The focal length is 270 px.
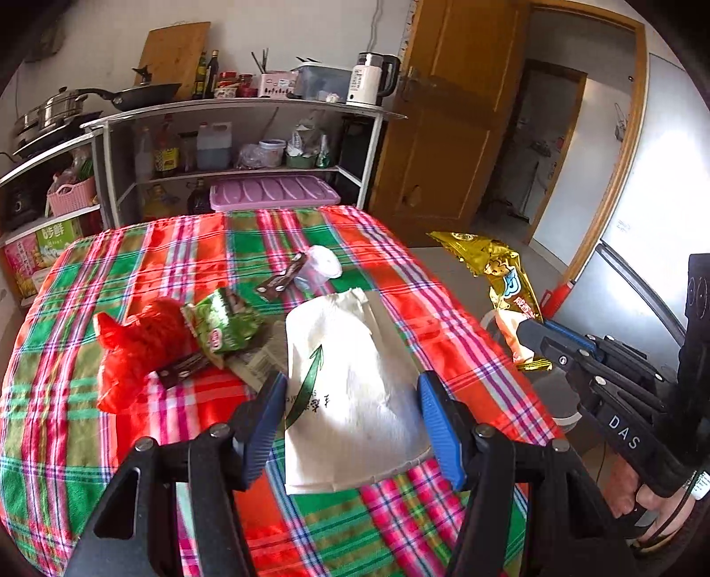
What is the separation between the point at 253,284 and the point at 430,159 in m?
1.25

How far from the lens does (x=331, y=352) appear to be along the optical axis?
10.9 cm

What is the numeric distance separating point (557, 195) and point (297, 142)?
227.9 centimetres

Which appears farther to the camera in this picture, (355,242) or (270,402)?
(355,242)

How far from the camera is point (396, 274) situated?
359 mm

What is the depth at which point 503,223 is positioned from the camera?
254.3cm

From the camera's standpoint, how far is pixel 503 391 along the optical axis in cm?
23.9

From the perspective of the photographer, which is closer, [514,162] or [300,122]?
[300,122]

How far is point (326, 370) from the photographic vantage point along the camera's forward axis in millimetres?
106

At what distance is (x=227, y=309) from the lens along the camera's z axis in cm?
20.1

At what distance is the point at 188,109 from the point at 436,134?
1089mm

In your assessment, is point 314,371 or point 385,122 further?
point 385,122

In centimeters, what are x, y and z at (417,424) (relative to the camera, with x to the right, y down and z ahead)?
(2.7, 4.8, 10.2)

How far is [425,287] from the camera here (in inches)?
13.70

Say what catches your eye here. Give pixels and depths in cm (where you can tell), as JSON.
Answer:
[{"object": "green wrapper", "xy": [226, 324], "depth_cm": 19.4}, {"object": "white paper bag", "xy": [351, 377], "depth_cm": 10.3}, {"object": "clear plastic cup", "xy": [324, 264]}, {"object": "red plastic bag", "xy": [133, 351], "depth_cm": 14.4}, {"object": "plaid tablecloth", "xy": [444, 320], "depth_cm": 30.2}]

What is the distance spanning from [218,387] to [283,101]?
89.0 cm

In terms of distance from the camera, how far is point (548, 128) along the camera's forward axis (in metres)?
2.29

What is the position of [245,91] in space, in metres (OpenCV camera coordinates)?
(-0.444, -0.900, 0.820)
